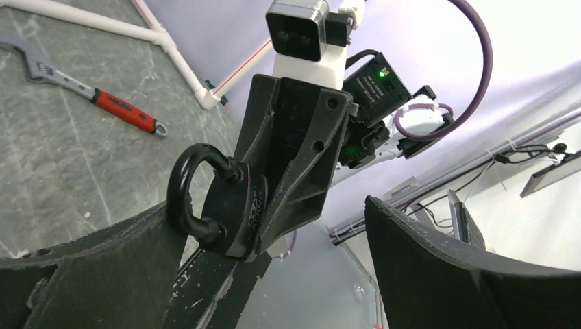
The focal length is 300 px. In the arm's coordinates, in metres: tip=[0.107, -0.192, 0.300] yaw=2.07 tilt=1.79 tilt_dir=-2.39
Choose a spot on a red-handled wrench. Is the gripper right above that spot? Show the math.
Red-handled wrench: pixel (43, 71)
Where the gripper would land: (243, 224)
Gap right in the picture ≈ -0.213 m
Gap up in the picture ≈ 0.293 m
Picture right, in the arm's axes = (cos(yaw), sin(yaw)) = (cos(2.07), sin(2.07)) = (-0.479, 0.878)
Picture up, in the arm's axes = (-sin(yaw), cos(yaw)) = (-0.878, -0.479)
Move = gap right × picture right + gap up × picture up = -0.213 × (-0.479, 0.878) + 0.293 × (-0.878, -0.479) = (-0.155, -0.327) m
Target = tip + move = (0.107, -0.192) + (-0.155, -0.327) = (-0.048, -0.519) m
Distance to move = √((-0.155)² + (-0.327)²) = 0.362 m
Lined up (within 0.02 m)? 0.362 ≥ 0.02, so no
